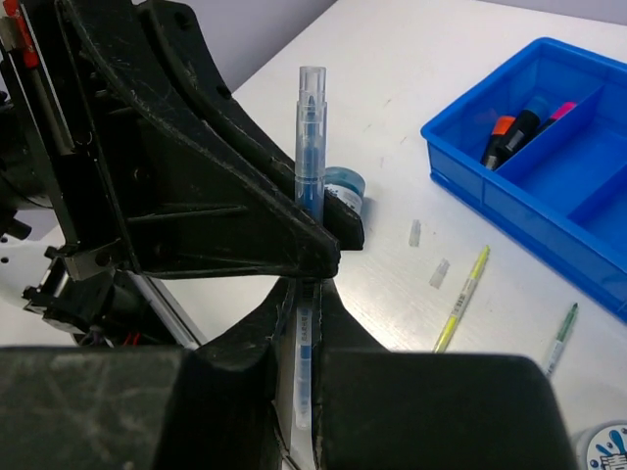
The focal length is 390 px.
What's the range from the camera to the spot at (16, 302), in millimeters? Approximately 384 millimeters
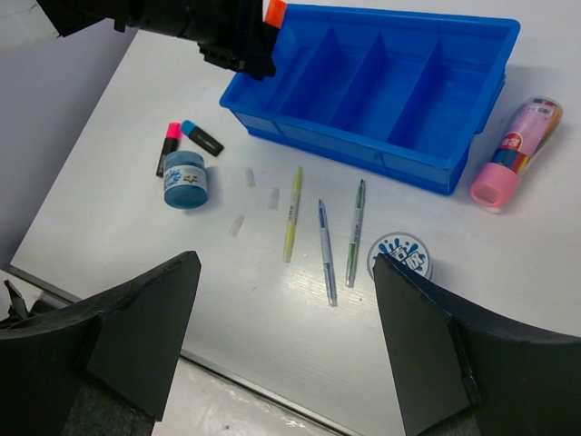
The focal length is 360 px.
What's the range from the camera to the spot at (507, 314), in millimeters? Approximately 366 millimeters
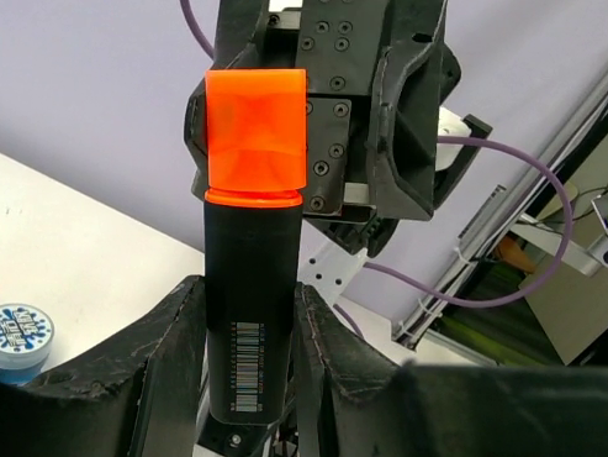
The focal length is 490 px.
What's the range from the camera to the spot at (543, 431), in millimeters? Approximately 33 millimeters
